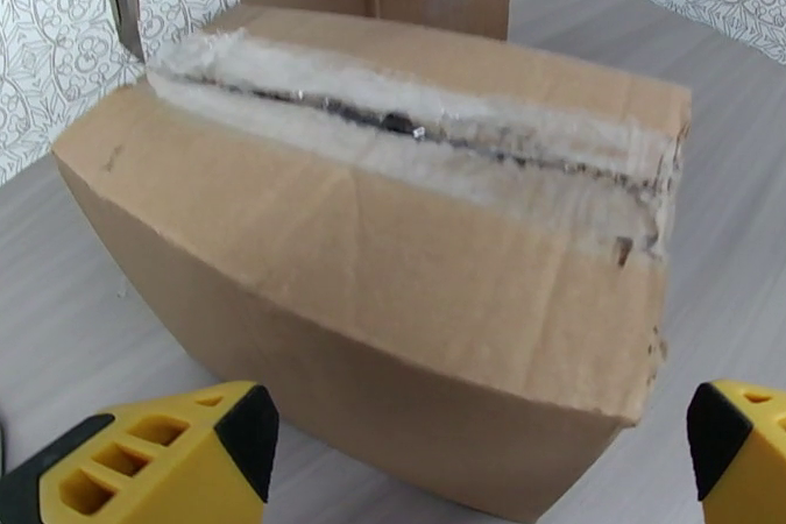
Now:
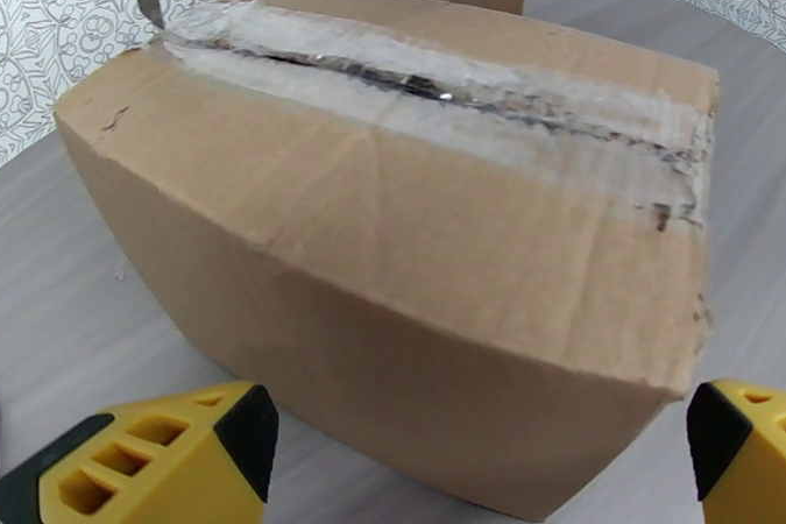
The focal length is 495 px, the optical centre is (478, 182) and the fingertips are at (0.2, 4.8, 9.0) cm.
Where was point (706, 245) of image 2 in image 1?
[665, 277]
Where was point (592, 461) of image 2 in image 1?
[565, 474]
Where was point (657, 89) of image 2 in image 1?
[627, 115]
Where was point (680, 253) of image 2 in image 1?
[639, 287]
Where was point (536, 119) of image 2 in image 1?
[506, 154]
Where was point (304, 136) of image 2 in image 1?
[288, 177]
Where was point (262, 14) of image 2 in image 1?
[247, 47]
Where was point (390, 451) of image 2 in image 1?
[386, 459]
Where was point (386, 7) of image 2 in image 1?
[366, 37]
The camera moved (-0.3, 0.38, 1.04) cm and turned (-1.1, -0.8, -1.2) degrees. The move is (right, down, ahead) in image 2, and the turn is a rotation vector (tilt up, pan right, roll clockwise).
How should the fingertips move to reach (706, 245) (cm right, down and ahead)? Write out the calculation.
Match in image 1: (665, 277)
Lens distortion: too large to triangulate
Estimated depth ≈ 10.2 cm
Right of the camera ≈ 5.2 cm
Down from the camera ≈ 1.4 cm
Offset = (right, down, depth) − fingertips = (5.2, 1.4, 10.2) − (0.2, 4.8, 9.0) = (5.0, -3.4, 1.2) cm
If I closed now, would that point be between the fingertips? no
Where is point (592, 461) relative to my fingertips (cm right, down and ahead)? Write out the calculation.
Match in image 1: (565, 474)
Lens distortion: too large to triangulate
Estimated depth ≈ 10.8 cm
Right of the camera ≈ 2.9 cm
Down from the camera ≈ 7.2 cm
Offset = (right, down, depth) − fingertips = (2.9, 7.2, 10.8) − (0.2, 4.8, 9.0) = (2.7, 2.4, 1.8) cm
If I closed now, would that point be between the fingertips? no
